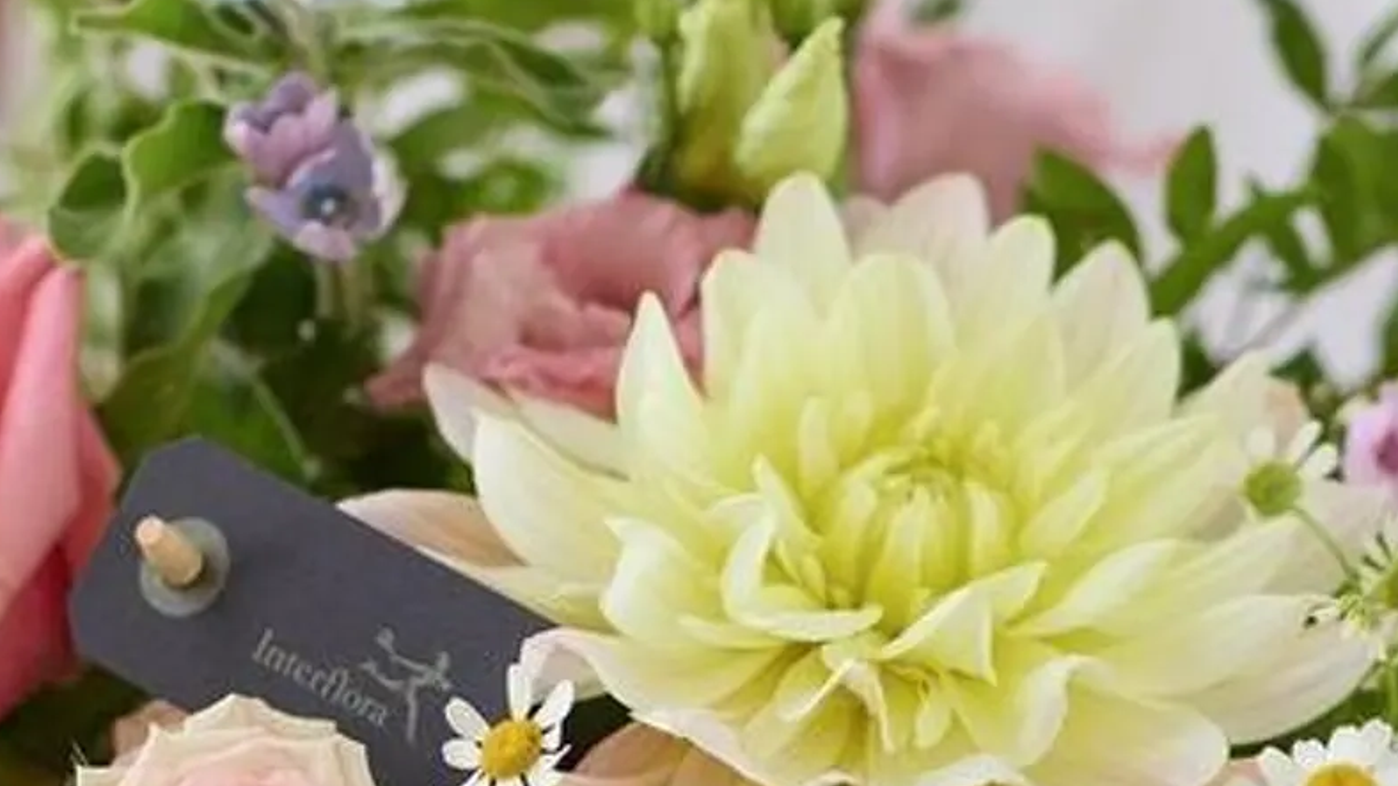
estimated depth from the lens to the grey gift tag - 703 mm
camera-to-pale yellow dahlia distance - 674 mm
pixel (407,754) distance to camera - 700 mm
